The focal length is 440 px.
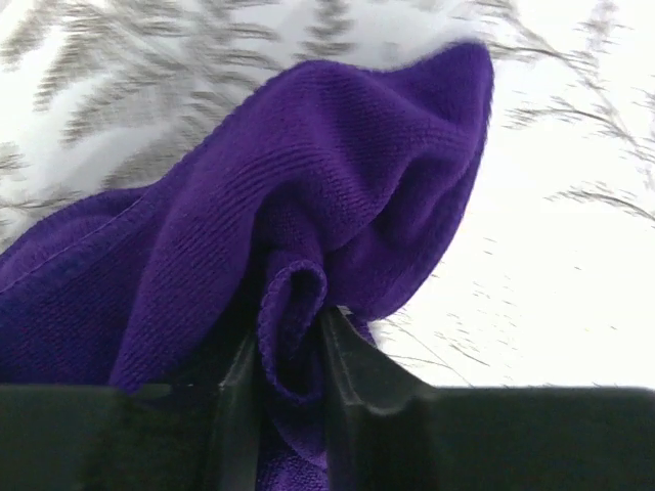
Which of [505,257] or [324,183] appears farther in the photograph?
[505,257]

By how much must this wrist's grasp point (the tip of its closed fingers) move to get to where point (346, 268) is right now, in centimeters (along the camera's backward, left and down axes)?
(1.9, -1.7, -1.4)

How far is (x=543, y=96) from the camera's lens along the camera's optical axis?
13.7 cm

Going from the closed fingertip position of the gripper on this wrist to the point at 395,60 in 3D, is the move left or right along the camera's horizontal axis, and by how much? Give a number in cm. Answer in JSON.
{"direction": "right", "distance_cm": 3.1}

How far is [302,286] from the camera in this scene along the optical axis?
108 mm

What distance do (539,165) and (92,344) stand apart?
14.3 centimetres

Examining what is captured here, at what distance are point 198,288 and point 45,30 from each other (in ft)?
0.295

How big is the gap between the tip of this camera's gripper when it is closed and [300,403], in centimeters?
4.8

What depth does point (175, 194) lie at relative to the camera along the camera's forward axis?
4.21 inches

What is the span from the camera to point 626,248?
159mm

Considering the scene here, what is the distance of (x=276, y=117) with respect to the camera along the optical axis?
10.3 centimetres

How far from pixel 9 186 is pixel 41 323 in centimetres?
5.5

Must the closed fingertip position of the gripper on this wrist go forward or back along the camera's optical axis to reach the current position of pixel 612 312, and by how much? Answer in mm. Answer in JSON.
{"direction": "forward", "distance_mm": 20}

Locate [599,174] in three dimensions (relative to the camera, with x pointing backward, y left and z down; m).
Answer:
(-0.148, -0.088, -0.023)

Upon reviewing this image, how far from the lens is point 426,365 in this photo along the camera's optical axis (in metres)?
0.171

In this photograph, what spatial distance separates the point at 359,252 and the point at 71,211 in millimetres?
89

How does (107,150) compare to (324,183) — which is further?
(107,150)

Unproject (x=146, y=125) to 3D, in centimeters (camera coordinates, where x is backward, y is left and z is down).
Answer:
(-13.0, 5.5, -3.6)

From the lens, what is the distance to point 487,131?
136 mm

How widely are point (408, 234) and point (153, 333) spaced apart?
0.076 m

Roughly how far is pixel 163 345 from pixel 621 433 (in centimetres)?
8.3

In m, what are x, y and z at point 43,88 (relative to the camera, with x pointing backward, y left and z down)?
(-0.124, 0.084, -0.046)

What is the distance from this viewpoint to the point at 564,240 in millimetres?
156

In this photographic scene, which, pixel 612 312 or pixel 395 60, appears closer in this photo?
pixel 395 60

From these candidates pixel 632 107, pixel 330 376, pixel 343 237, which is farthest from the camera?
pixel 632 107

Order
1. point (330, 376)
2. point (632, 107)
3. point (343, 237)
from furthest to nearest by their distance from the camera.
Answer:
1. point (632, 107)
2. point (343, 237)
3. point (330, 376)

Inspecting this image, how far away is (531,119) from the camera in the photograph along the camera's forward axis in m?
0.139
